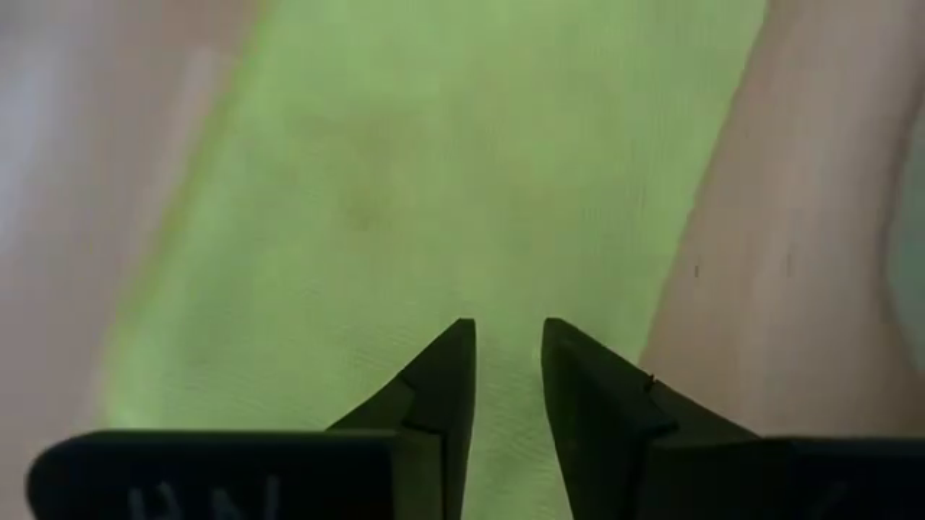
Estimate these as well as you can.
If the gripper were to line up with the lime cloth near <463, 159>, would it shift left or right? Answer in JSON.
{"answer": "left"}
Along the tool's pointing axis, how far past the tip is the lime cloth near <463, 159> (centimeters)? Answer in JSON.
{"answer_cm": 4.6}
